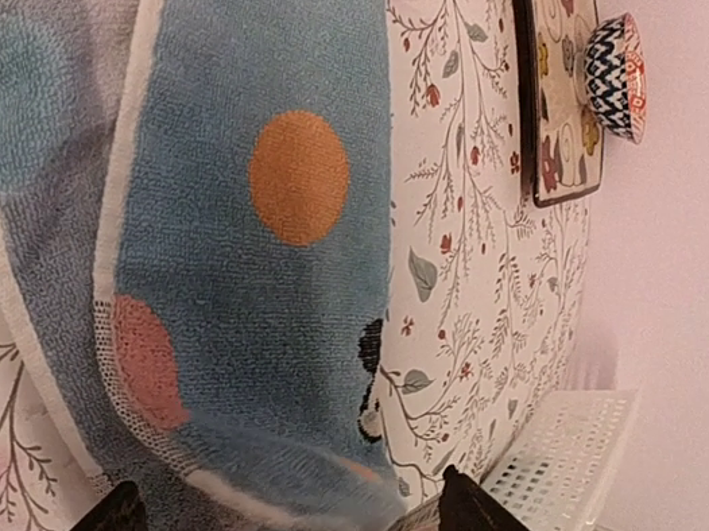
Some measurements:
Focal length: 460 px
Starting from the centre of the picture, which direction leads away from the patterned bowl seen at 613,53, left or right?
=> Left.
Does moving the patterned bowl seen at 613,53 to the image centre require increasing its x-coordinate?
=> No.
